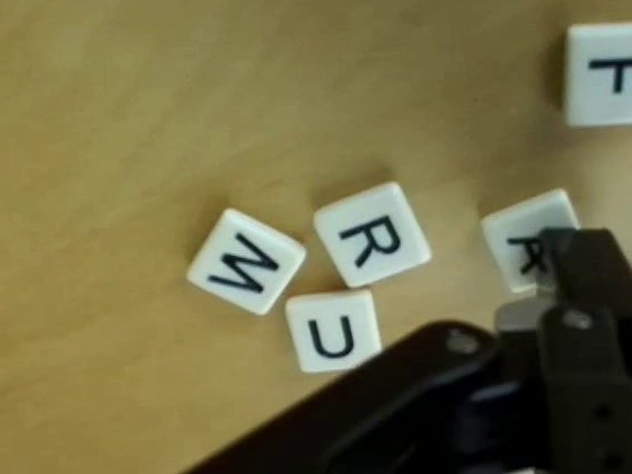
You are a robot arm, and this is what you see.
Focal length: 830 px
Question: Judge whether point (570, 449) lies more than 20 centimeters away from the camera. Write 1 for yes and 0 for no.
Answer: 0

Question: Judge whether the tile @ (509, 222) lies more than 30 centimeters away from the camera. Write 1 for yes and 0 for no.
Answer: 0

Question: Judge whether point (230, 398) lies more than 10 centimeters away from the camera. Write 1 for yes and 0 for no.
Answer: 1

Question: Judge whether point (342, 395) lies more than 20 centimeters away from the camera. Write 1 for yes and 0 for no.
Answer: 0

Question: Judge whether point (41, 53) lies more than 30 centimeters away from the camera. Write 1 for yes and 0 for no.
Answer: 0

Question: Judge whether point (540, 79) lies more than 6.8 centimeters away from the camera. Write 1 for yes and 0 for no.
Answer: 1

